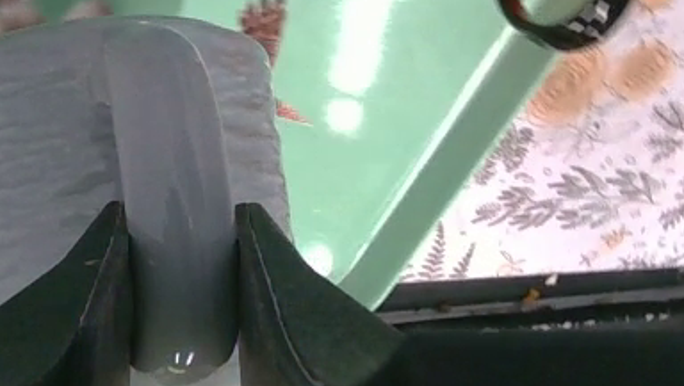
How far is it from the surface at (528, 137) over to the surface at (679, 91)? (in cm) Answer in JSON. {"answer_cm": 8}
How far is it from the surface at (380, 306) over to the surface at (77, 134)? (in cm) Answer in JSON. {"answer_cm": 27}
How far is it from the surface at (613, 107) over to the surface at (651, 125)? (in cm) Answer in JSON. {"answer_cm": 3}
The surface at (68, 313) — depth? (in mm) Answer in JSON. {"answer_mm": 86}
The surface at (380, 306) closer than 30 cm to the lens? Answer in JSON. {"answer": false}
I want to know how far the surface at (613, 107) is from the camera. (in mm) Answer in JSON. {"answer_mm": 381}
